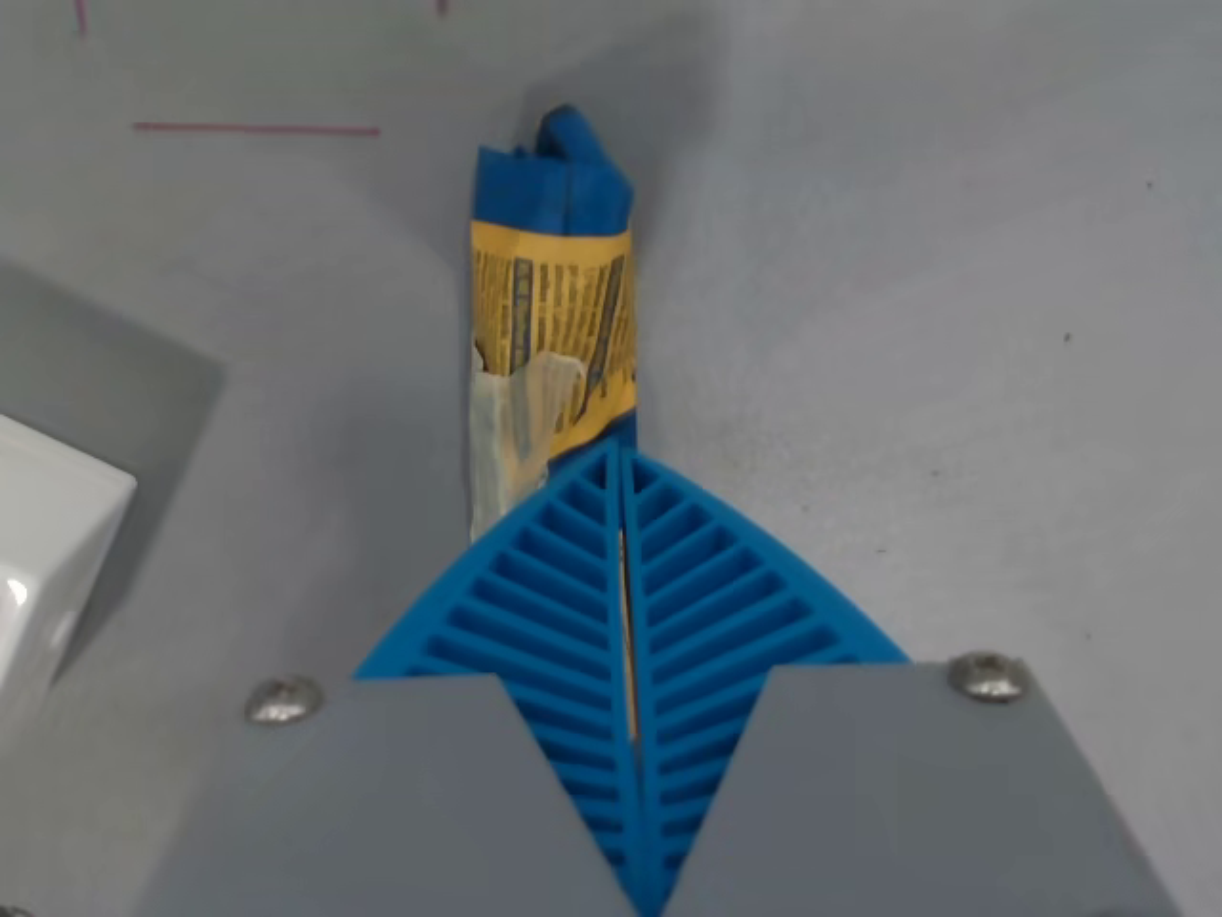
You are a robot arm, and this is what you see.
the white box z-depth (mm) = 226
